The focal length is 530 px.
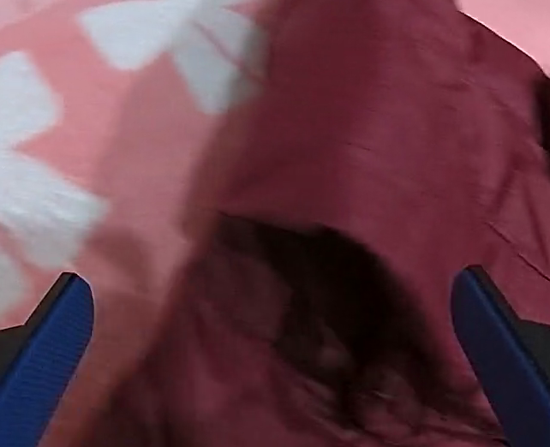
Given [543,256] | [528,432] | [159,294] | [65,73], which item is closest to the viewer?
[528,432]

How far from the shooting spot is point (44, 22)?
0.747ft

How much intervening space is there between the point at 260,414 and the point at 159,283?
63 millimetres

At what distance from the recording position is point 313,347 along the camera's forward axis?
0.628 feet

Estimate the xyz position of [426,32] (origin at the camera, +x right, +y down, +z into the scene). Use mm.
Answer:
(63, -77, 201)

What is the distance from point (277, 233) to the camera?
203 mm

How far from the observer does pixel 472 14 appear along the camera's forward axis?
384 mm

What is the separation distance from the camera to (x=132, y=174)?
0.705ft

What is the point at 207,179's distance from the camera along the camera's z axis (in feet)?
0.758

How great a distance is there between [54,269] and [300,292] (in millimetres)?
91

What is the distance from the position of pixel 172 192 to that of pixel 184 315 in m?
0.064

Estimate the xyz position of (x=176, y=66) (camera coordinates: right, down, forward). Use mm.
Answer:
(-49, -78, 252)

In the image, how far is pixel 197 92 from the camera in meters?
0.251

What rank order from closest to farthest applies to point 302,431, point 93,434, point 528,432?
point 528,432 → point 93,434 → point 302,431

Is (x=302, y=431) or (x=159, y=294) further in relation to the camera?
(x=159, y=294)

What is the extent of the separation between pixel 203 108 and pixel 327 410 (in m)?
0.149

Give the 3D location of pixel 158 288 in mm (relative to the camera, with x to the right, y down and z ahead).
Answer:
(-44, 25, 198)

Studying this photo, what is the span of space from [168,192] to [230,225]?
0.126 feet

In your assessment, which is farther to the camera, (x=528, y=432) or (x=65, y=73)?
(x=65, y=73)

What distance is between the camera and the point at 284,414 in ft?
0.579

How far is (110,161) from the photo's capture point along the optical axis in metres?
0.212

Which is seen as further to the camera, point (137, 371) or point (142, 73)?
point (142, 73)

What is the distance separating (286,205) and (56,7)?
171 mm
